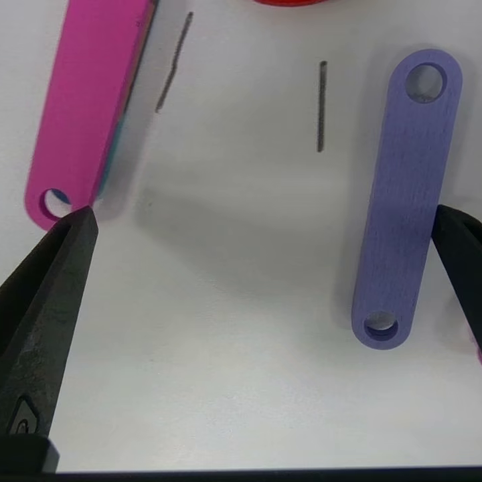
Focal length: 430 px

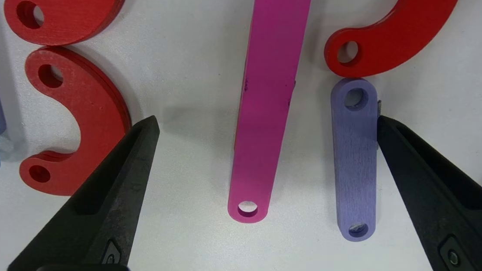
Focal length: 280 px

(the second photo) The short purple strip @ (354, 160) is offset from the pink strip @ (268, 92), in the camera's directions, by 4.1 cm to the right, 2.9 cm down and 1.6 cm forward.
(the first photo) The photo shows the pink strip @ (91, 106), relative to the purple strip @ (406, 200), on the left.
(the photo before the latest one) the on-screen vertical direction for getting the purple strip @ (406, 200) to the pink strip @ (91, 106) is up
